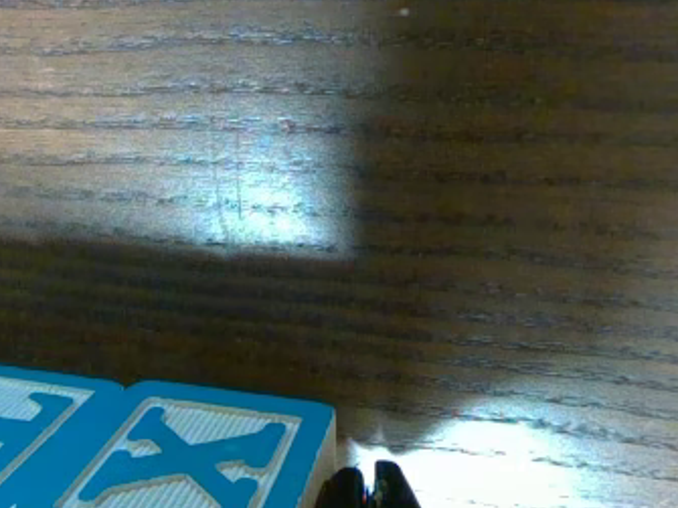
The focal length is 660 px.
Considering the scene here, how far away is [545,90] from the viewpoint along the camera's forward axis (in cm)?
8.1

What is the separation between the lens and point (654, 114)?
7.9cm

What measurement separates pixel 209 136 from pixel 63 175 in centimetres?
2.5

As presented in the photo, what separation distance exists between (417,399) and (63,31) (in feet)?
0.240

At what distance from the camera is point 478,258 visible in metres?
0.090

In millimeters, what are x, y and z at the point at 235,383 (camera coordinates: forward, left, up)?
(106, 17, -21)

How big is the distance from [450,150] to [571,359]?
1.35 inches

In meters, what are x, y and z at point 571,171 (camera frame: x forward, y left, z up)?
(0.083, -0.030, 0.010)

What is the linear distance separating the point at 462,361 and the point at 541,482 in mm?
24

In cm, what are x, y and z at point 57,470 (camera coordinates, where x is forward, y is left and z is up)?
(8.9, 3.8, -3.0)

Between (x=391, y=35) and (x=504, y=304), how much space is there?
0.039 meters

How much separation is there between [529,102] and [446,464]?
2.23 inches

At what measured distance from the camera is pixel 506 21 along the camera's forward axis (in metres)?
0.079

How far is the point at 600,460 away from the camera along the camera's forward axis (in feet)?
0.317

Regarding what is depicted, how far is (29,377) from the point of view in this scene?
0.351 ft

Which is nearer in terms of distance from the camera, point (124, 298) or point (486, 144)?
point (486, 144)

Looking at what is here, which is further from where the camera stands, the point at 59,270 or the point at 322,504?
the point at 59,270

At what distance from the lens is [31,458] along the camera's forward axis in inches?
3.57

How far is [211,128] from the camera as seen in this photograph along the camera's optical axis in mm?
92

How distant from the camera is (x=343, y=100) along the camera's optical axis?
0.284 feet

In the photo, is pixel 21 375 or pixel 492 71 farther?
pixel 21 375
